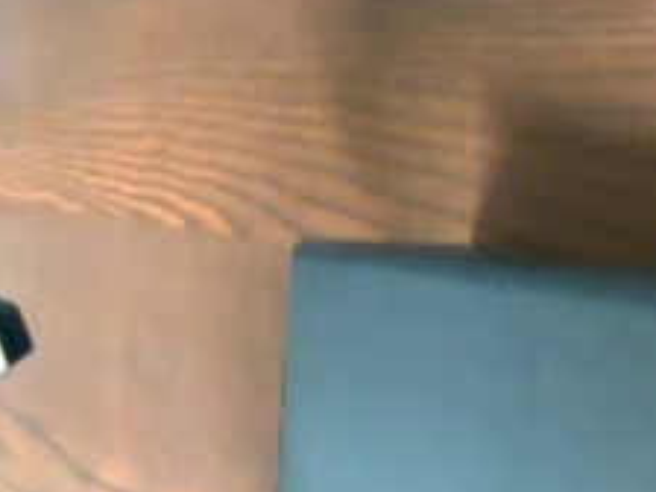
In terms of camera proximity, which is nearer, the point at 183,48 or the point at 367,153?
the point at 367,153

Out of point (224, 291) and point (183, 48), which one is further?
point (183, 48)

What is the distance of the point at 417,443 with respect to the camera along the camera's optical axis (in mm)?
269

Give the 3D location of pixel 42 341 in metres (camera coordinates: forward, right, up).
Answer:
(0.802, -0.227, -0.078)

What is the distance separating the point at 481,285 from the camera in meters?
0.25

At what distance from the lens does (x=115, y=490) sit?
26.68 inches

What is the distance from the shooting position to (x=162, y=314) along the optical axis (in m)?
0.61

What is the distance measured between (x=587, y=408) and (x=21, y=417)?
2.355 feet

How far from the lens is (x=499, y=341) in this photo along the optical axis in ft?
0.79

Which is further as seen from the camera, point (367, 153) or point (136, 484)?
point (136, 484)

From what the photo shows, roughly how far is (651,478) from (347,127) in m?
0.27

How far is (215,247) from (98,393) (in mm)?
207

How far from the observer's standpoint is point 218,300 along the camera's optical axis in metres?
0.55

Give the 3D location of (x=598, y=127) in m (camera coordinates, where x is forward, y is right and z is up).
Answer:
(0.319, 0.093, 0.041)

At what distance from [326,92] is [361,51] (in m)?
0.03

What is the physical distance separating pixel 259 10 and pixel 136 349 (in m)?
0.25

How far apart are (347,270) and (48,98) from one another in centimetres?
54.3

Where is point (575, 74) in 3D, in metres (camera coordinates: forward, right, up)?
(0.328, 0.087, 0.060)

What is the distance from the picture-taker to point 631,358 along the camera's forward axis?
0.21 meters

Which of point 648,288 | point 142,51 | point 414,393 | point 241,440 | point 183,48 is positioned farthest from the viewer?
point 142,51

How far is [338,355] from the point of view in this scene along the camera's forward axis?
303mm

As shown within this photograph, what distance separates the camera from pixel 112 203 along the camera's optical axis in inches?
26.64

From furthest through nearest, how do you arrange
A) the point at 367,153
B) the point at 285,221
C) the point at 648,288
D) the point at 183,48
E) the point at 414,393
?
the point at 183,48, the point at 285,221, the point at 367,153, the point at 414,393, the point at 648,288
